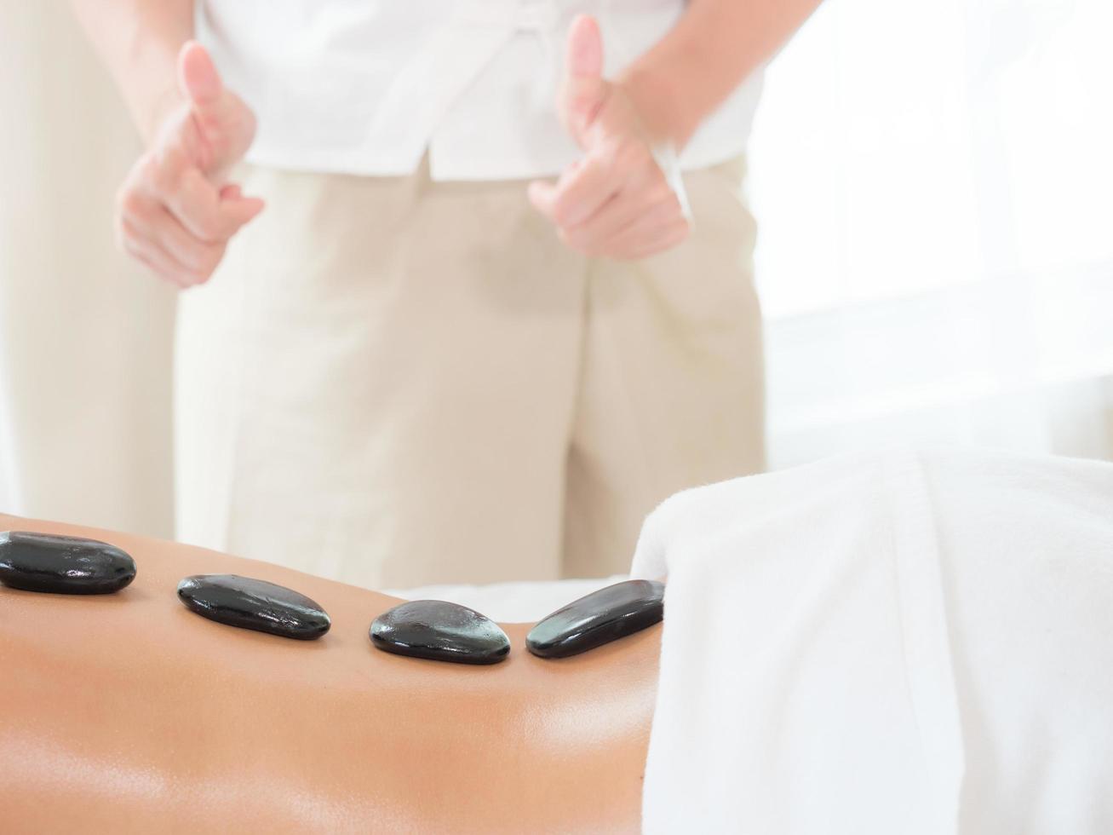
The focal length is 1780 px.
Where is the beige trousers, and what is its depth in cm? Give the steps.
Pixel: (456, 383)
Edges: (180, 405), (758, 356)
Span in pixels = √((758 − 180)² + (405 − 356)²) = 580 px
True span ≈ 39.6 cm
Depth = focal length × true span / span in pixels = 1780 × 39.6 / 580 = 121.5 cm
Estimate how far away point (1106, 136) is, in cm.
152.0
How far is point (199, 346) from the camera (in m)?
1.276
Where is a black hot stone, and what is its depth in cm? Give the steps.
Pixel: (254, 606)
Edges: (178, 587), (330, 624)
Span in pixels = √((330 − 178)² + (624 − 587)²) = 156 px
True span ≈ 6.4 cm
Depth = focal length × true span / span in pixels = 1780 × 6.4 / 156 = 73.0 cm
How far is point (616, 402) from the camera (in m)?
1.225
